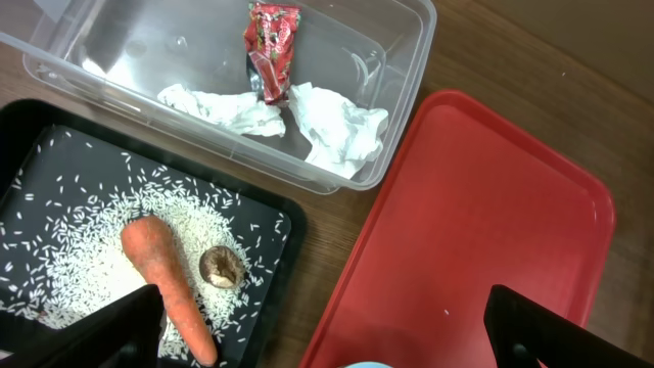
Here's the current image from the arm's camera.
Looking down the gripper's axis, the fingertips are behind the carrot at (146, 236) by 158 millimeters.
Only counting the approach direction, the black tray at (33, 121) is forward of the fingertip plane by 214 millimeters.
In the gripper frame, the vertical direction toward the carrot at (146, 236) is down.
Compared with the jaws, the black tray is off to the left.
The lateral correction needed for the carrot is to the left.
